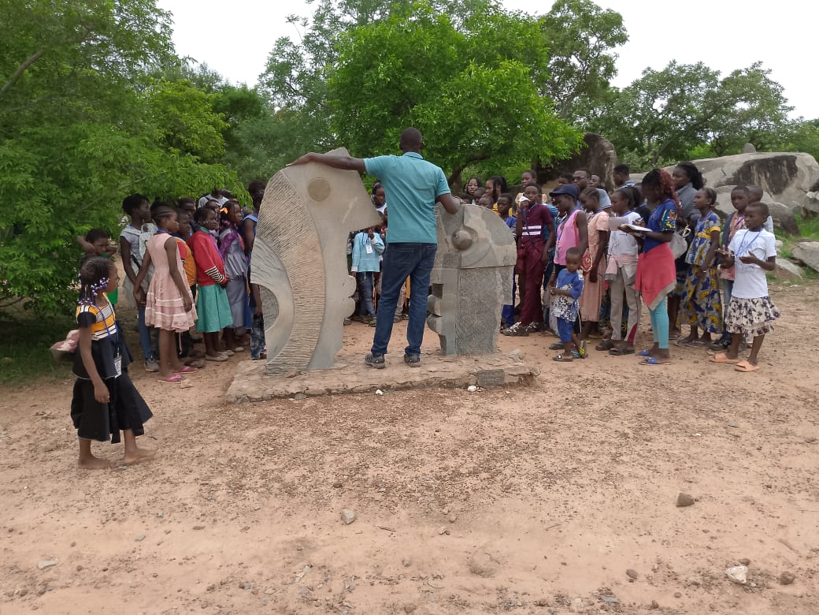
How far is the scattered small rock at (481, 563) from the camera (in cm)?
282.0
